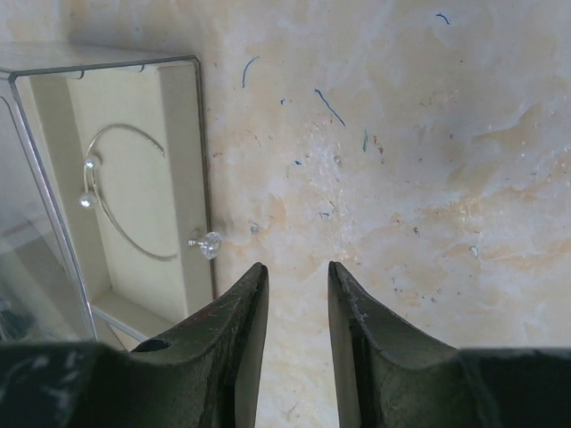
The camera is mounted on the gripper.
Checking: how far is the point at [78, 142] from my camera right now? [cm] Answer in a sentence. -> The range from the camera to the point at [78, 142] is 33.5 cm.
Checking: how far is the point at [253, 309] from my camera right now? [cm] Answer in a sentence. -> The point at [253, 309] has a depth from the camera of 10.4 cm.
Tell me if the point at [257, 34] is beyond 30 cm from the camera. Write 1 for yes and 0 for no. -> 0
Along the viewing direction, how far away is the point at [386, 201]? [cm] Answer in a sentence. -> In this image, the depth of the point at [386, 201] is roughly 20.3 cm.
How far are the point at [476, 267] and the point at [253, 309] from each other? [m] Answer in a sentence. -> The 3D distance between the point at [476, 267] and the point at [253, 309] comes to 0.136 m.
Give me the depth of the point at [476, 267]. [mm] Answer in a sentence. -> The point at [476, 267] appears at a camera distance of 190 mm.
